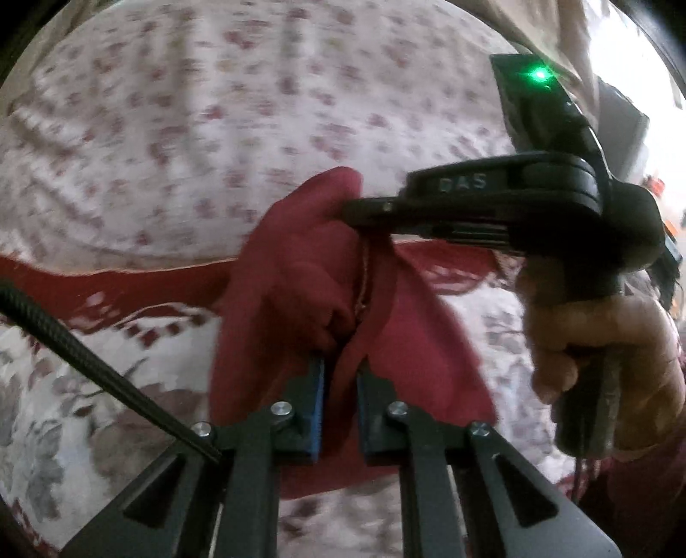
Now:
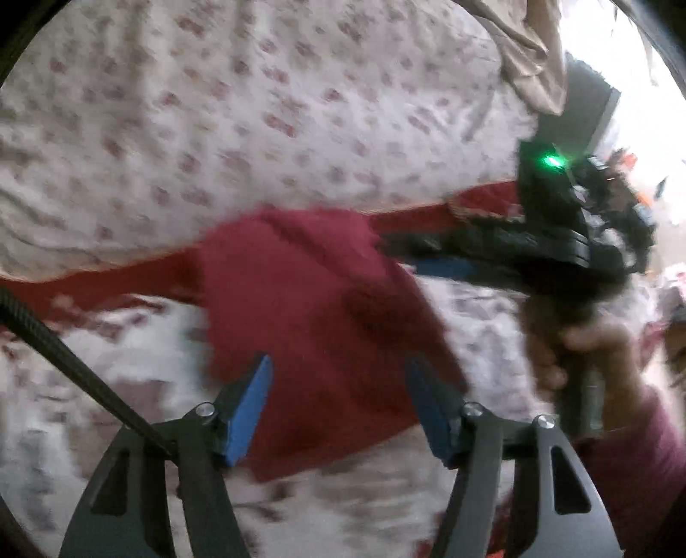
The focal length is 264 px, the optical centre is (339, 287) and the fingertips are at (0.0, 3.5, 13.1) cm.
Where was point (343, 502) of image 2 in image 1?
[367, 523]
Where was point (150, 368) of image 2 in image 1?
[175, 374]
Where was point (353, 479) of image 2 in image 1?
[379, 501]
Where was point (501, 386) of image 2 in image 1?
[527, 418]
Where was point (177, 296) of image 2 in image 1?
[209, 304]
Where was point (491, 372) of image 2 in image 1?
[517, 403]
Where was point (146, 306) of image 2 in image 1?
[179, 312]
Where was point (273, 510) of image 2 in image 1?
[297, 526]
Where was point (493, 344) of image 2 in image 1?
[521, 376]
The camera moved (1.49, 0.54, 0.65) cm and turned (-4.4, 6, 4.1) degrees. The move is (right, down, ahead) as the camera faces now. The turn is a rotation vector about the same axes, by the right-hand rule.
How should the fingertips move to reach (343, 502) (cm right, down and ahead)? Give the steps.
Match in image 1: (367, 523)
Lens distortion: too large to triangulate
Depth by eye ≈ 15.5 cm
Right of the camera ≈ 0.3 cm
Down from the camera ≈ 16.6 cm
Offset = (right, down, depth) − fingertips = (0.3, 16.6, 15.5) − (0.0, 3.5, 13.1) = (0.3, 13.1, 2.4) cm
Between the fingers? no
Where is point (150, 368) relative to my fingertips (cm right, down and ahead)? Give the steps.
Match in image 1: (175, 374)
Lens distortion: too large to triangulate
Depth by eye ≈ 18.6 cm
Right of the camera ≈ -17.2 cm
Down from the camera ≈ 7.3 cm
Offset = (right, down, depth) − fingertips = (-17.2, 7.3, 18.6) − (0.0, 3.5, 13.1) = (-17.2, 3.8, 5.5) cm
Between the fingers? no
